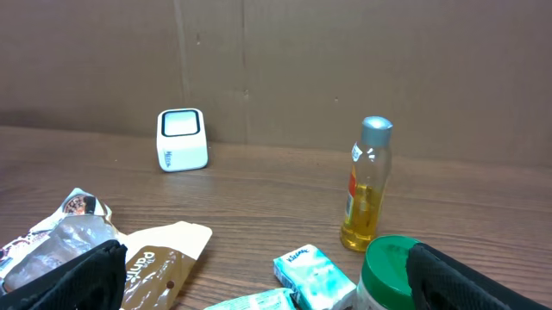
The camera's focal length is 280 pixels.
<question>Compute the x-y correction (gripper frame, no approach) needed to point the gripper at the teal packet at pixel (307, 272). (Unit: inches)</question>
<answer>right: 1 inch; down: 6 inches</answer>
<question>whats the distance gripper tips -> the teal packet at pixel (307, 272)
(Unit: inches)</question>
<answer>8 inches</answer>
